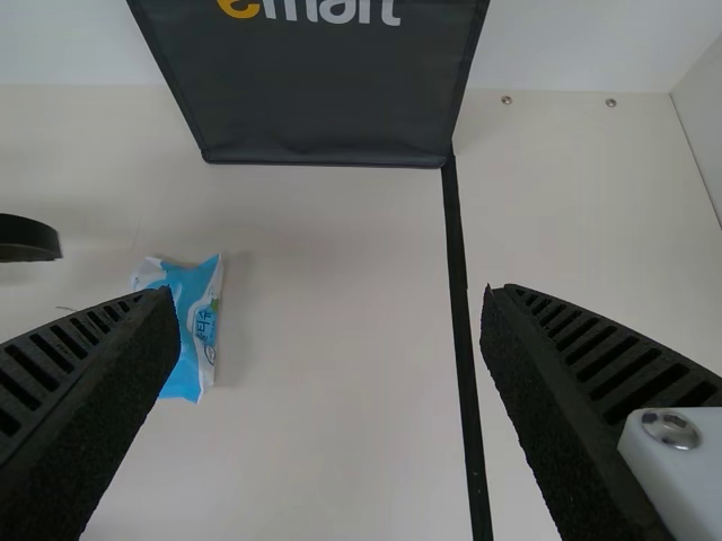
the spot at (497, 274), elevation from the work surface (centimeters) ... 0.0
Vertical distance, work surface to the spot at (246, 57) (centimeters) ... 14.7
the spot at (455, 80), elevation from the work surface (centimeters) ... 12.7
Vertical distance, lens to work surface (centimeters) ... 43.7
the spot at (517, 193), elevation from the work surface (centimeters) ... 0.0
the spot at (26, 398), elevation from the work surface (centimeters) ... 36.0
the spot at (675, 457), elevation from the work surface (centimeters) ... 37.7
